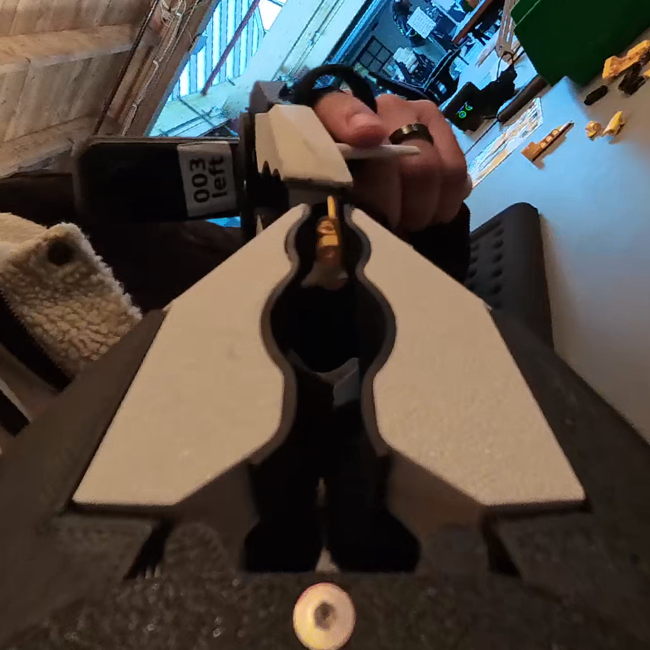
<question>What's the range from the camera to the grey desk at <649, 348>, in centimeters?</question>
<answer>About 22.9 centimeters</answer>
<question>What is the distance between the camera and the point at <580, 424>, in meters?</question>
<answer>About 0.075 meters</answer>
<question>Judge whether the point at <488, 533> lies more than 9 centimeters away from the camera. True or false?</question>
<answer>False</answer>
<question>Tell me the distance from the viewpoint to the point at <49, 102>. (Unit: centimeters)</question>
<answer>About 462.7 centimeters</answer>
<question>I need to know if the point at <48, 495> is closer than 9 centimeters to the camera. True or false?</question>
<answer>True</answer>
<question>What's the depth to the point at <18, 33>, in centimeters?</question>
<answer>About 381.5 centimeters</answer>
